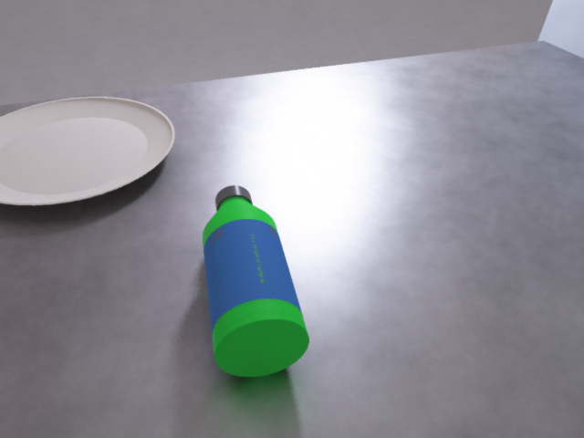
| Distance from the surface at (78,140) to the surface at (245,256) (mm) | 306 mm |
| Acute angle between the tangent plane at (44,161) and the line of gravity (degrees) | 90° |
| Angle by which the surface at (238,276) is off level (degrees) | 18° |
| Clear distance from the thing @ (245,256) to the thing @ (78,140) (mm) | 93 mm |
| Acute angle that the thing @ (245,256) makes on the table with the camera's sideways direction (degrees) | 78° |
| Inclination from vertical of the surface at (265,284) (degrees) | 76° |
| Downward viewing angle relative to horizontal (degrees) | 40° |
